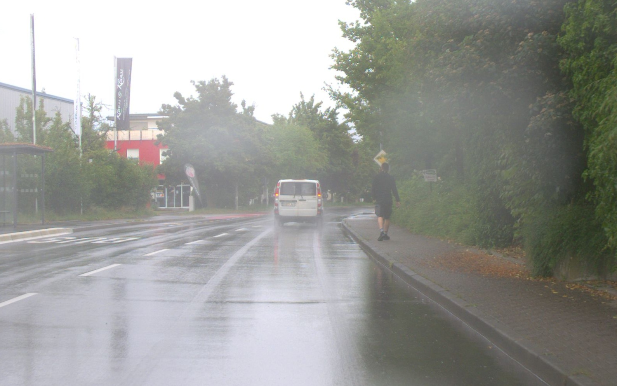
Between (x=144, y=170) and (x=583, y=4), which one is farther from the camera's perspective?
(x=144, y=170)

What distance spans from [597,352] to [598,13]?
4.85m

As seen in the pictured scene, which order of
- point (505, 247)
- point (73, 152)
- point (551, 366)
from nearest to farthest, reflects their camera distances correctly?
1. point (551, 366)
2. point (505, 247)
3. point (73, 152)

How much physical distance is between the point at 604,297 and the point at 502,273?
4.15 metres

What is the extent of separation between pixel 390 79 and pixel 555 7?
1057 inches

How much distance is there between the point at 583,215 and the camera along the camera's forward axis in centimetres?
1695

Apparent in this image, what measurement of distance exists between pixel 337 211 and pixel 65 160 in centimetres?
1086

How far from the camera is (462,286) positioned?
17057mm

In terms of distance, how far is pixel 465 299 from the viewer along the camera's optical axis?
15.2 meters

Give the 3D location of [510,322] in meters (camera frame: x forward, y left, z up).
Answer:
(12.62, -1.90, -1.22)

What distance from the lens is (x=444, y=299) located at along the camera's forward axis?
1679 cm

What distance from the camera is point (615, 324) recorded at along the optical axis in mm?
12328

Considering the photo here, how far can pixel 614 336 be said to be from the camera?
1142 centimetres

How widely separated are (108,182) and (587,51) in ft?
143

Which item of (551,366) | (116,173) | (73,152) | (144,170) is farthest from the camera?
(144,170)

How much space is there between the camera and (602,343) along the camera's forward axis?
11030 millimetres

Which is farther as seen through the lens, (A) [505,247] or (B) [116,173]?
(B) [116,173]

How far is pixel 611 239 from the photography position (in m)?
16.3

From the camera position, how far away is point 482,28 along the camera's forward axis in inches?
672

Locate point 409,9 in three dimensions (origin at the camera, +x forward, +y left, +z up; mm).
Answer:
(37540, -2833, 5136)

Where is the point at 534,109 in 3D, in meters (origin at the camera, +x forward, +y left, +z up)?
(16.67, -2.83, 1.03)

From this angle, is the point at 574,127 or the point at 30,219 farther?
the point at 30,219

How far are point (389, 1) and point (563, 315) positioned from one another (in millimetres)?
31117
